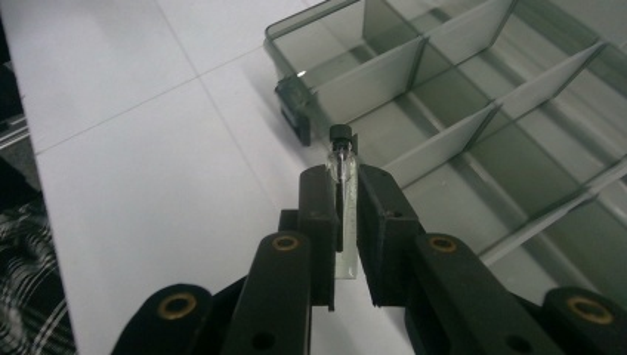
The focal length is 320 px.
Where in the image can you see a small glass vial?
(343, 166)

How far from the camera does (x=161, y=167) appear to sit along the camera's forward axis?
181 mm

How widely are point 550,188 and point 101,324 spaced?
0.206m

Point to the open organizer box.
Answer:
(475, 111)

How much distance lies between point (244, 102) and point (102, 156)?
0.290 feet

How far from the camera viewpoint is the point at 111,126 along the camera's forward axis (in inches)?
7.71

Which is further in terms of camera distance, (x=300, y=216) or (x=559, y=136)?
(x=559, y=136)

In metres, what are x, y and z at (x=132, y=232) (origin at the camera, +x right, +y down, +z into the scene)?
(-0.094, 0.029, 0.167)

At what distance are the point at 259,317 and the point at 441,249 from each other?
0.132 feet

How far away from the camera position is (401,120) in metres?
0.182

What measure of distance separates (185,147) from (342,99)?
9.4 cm

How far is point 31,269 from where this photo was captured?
0.220 metres

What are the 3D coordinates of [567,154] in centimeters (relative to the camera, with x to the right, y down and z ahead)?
(13.3, -1.2, 16.7)

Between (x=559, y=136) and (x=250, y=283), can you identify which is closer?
(x=250, y=283)

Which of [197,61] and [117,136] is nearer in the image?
[117,136]

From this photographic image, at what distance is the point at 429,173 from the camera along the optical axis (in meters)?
0.167

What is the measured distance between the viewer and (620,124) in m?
0.171

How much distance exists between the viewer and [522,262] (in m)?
0.146

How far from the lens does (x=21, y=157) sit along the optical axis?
1087 mm
